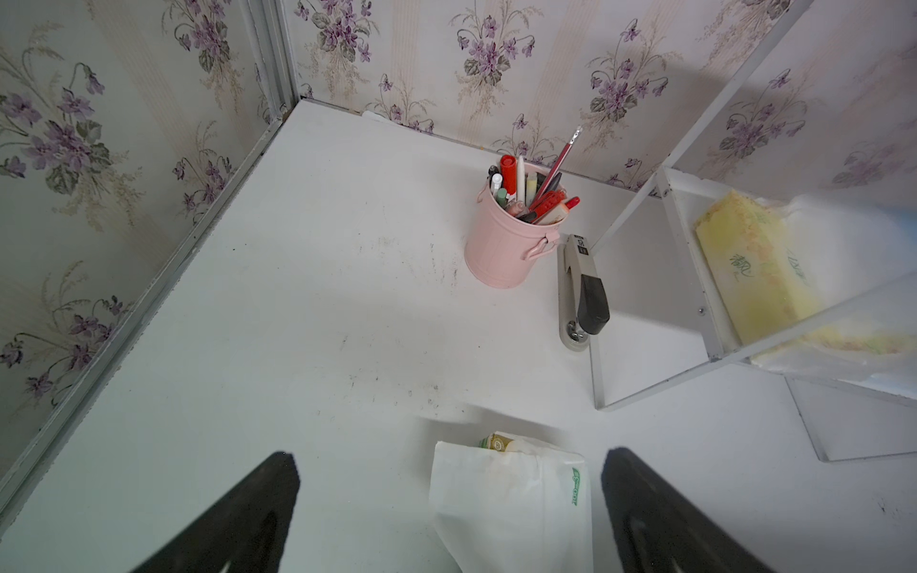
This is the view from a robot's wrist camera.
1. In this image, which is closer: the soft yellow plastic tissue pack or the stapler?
the soft yellow plastic tissue pack
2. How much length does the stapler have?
0.142 m
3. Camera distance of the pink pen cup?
0.352 m
